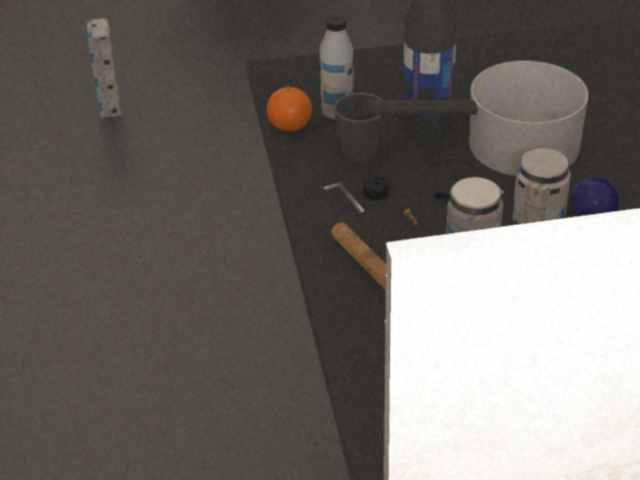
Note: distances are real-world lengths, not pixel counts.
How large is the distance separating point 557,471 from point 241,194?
6.055 ft

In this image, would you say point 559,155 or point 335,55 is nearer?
point 559,155

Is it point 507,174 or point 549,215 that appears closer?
point 549,215

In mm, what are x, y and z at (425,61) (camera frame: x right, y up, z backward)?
(154, 261, -1822)

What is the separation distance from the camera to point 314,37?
3426 mm

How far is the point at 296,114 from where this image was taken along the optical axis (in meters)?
1.89

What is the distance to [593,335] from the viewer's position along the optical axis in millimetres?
1002

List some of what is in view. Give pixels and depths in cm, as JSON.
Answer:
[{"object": "jar", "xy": [541, 187], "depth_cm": 166.8}, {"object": "gear", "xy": [376, 188], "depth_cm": 178.4}]

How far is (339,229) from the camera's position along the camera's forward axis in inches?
67.10

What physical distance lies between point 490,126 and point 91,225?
4.156 ft

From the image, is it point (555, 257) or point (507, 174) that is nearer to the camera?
point (555, 257)

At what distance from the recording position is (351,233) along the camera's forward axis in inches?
66.72

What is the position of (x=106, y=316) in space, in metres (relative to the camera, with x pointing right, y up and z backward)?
(-0.440, -0.158, -2.570)

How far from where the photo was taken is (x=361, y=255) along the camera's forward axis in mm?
1664

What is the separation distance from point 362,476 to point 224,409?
0.99 metres

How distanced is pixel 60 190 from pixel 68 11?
33.98 inches

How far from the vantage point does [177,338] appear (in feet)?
8.25

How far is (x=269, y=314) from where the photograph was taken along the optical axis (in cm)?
256.2
